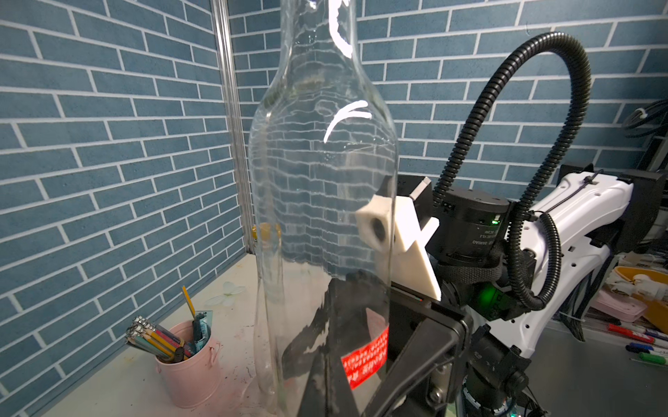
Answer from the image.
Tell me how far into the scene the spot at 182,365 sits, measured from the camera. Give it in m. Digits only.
0.398
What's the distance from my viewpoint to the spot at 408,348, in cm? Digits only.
13.7
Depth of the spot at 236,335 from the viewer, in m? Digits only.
0.584
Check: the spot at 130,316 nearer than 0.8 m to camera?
yes
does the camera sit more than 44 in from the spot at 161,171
no
